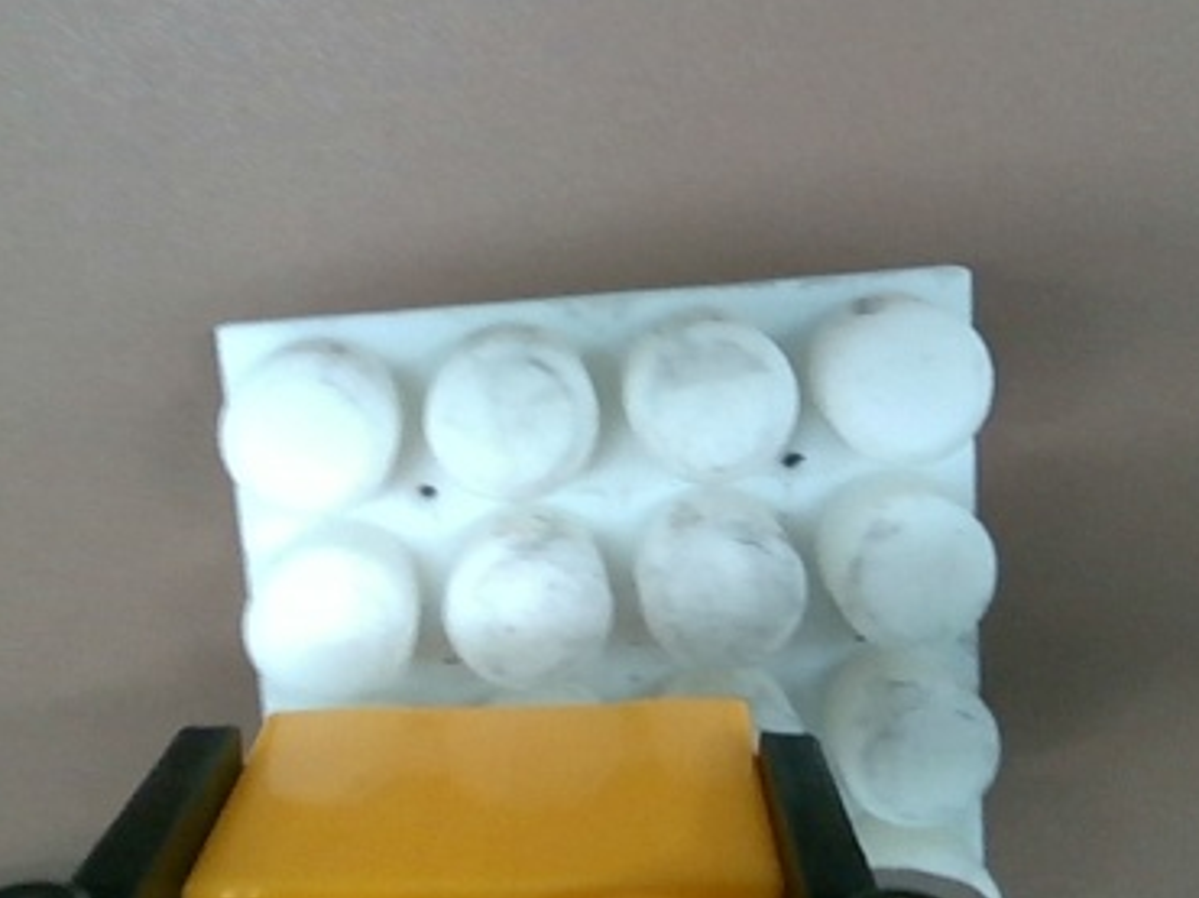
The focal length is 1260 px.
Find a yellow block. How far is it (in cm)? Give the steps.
Position in the image: (442, 893)
Endpoints: (186, 889), (779, 889)
Apparent span = 779 - 186 = 593 px
Actual span ≈ 5.9 cm
Distance = focal length * actual span / apparent span = 1260 * 5.9 / 593 = 12.5 cm
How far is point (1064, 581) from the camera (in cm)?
23.2
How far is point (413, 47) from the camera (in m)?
0.211
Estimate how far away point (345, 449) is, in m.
0.197
